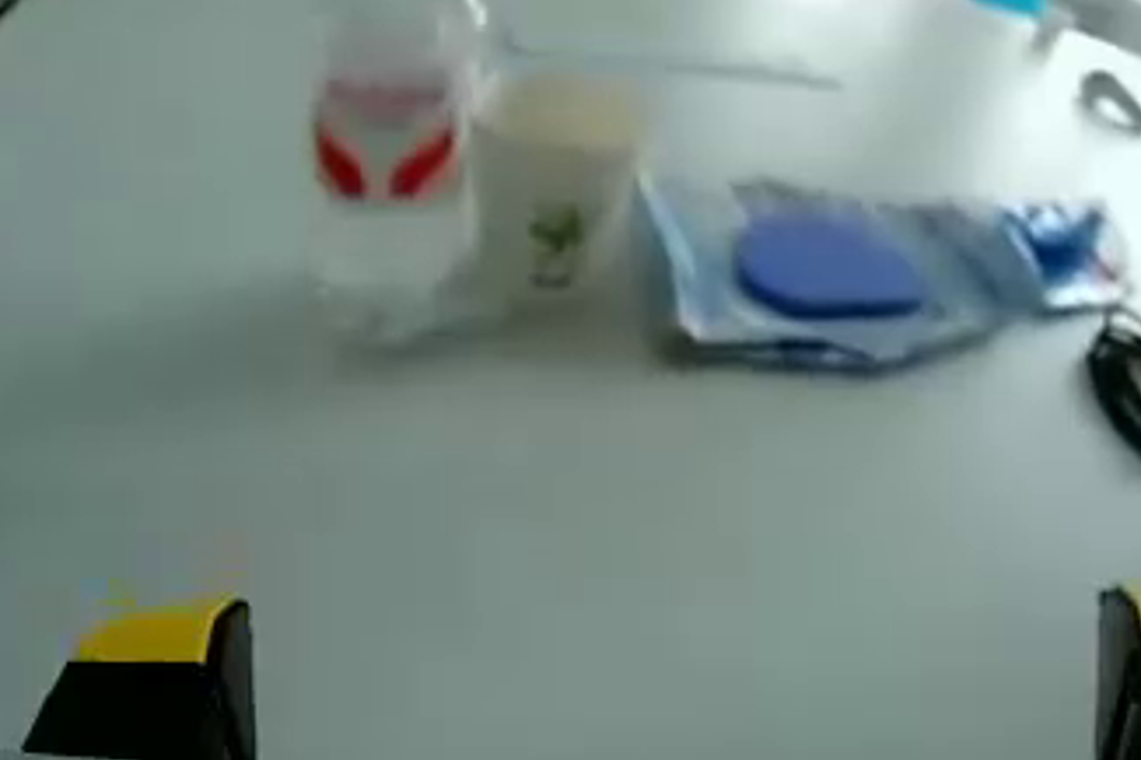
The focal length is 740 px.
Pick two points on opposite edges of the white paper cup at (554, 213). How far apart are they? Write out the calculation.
True size ≈ 9.1 cm
Edges: (554, 75), (554, 299)
Apparent size = 299 - 75 = 224 px
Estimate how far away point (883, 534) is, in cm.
24.7
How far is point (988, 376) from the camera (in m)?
0.336
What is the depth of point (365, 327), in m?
0.262
